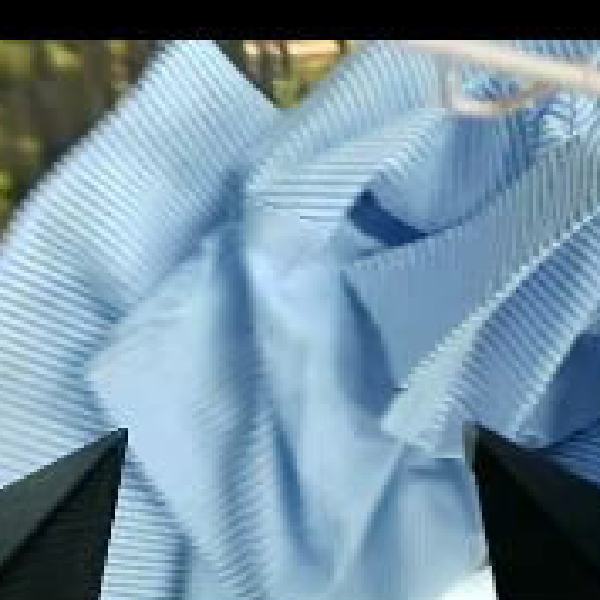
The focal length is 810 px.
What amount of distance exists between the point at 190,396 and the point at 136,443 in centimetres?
2.7

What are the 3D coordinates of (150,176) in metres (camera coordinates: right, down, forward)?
(-0.057, -0.047, 0.309)

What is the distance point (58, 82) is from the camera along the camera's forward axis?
28.9cm

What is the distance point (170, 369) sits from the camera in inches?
12.20

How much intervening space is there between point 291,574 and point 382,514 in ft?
0.173

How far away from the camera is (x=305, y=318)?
329 mm

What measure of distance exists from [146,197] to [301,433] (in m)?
0.111

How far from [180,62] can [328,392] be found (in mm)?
142

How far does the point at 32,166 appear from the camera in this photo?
0.941ft

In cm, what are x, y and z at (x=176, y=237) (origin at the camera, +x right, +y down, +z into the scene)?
(-4.8, -2.4, 31.8)

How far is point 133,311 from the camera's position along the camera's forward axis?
30.8 centimetres

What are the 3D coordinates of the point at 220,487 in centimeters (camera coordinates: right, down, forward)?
(-3.1, 7.4, 31.7)

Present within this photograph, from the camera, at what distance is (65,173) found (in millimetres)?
293

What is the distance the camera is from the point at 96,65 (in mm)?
294

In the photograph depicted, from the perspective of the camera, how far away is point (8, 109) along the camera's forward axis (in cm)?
28.2

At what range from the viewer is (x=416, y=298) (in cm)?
33.9

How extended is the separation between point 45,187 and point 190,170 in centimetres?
5.7

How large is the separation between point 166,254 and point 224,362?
0.048 metres
